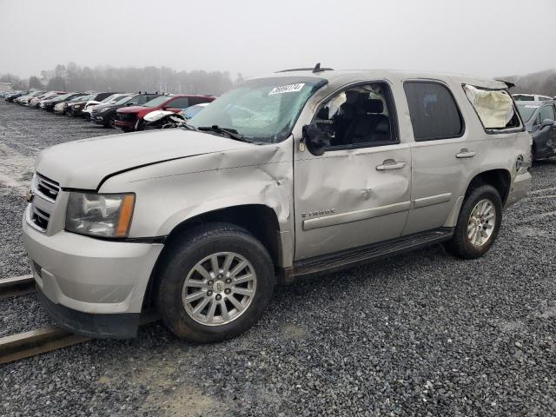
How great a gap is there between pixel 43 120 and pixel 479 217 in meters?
23.7

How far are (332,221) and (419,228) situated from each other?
111 cm

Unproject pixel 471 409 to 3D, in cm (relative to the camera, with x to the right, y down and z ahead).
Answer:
(106, 110, 238)

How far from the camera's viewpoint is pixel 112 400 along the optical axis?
2402 millimetres

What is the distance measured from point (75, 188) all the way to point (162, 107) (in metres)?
13.4

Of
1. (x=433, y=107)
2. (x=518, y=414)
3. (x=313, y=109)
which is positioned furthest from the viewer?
(x=433, y=107)

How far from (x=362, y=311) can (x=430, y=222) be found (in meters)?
1.13

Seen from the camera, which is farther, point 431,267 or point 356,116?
point 431,267

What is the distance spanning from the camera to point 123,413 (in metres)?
2.31

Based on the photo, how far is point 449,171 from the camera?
3.93 meters

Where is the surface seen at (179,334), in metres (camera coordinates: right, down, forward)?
(-0.63, 0.81, 2.81)

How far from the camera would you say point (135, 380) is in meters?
2.57

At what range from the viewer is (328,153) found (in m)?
3.15

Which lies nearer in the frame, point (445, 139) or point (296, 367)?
point (296, 367)

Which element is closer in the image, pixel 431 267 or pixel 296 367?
pixel 296 367

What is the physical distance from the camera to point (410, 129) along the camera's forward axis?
3652 mm

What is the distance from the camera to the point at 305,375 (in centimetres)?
264

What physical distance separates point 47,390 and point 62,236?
2.83 feet

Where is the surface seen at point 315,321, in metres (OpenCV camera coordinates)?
(0.28, 0.85, 3.27)

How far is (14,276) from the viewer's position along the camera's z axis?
12.5 ft

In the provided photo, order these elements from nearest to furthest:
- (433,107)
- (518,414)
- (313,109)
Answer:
(518,414), (313,109), (433,107)

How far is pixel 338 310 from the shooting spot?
11.3 ft

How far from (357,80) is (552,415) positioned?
2.53 metres
